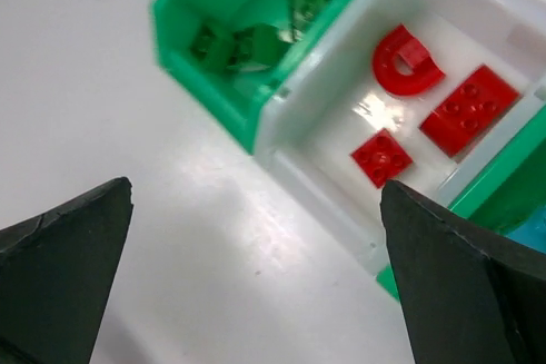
1. Estimate the distance between the camera and the red arched lego at (400, 45).
(A) 12 inches
(B) 20 inches
(C) 32 inches
(D) 8 inches
A
2. Tell me if the red arched lego at (400, 45) is wider than 2 inches.
(A) Yes
(B) No
B
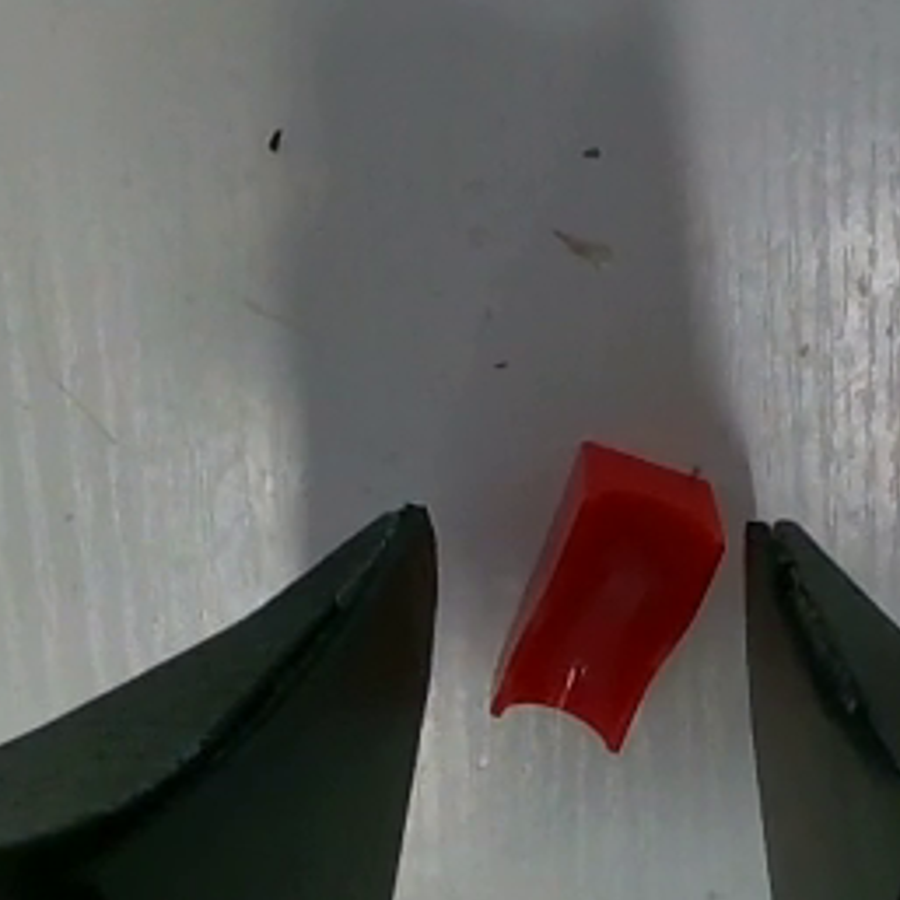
3. Estimate the distance between the camera and the small red lego at (632, 555).
(A) 4 inches
(B) 6 inches
(C) 10 inches
B
